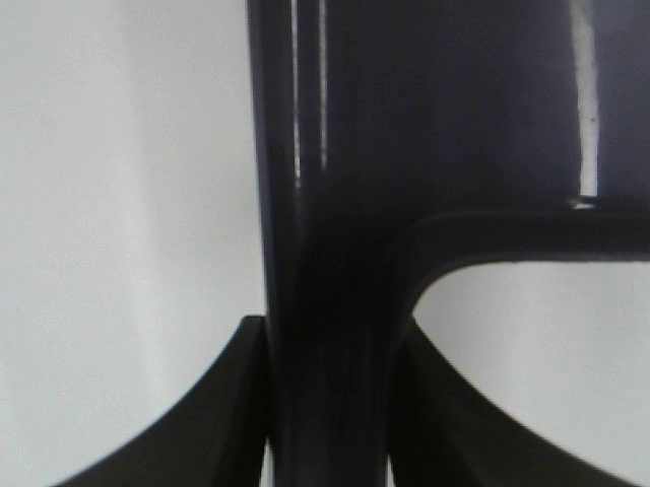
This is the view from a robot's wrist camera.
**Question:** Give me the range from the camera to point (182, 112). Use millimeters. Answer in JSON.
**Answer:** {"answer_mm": 176}

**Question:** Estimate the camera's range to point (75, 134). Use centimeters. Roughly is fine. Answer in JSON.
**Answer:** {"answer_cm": 18}

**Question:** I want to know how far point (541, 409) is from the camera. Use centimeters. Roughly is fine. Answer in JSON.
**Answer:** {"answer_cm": 21}

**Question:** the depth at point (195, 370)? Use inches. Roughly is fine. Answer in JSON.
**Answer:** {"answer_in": 8}

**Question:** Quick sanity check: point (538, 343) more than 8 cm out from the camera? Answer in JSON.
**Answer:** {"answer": true}

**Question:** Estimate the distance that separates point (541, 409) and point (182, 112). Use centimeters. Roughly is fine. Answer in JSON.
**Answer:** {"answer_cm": 19}

